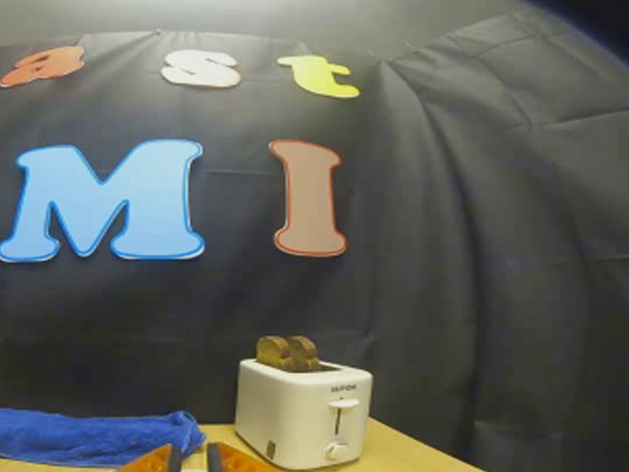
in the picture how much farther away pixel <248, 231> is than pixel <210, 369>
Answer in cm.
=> by 9.2 cm
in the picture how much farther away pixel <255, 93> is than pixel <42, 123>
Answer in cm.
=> by 20.3 cm
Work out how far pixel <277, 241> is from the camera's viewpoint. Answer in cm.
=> 66.4 cm from the camera.
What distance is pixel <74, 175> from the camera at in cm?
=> It's roughly 54.1 cm from the lens.
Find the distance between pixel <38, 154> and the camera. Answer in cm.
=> 52.2 cm, roughly.
